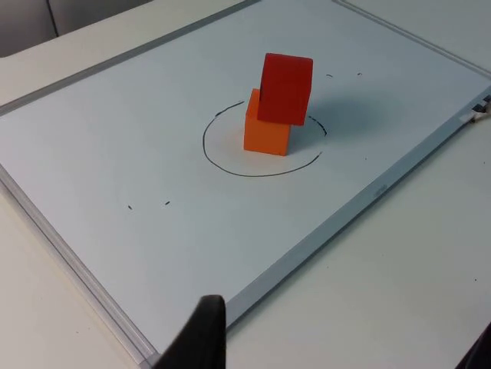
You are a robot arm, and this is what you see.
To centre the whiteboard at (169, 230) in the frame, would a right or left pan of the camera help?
left
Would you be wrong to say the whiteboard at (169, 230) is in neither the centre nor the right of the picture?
no
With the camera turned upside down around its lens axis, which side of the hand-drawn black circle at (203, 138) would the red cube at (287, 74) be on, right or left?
left
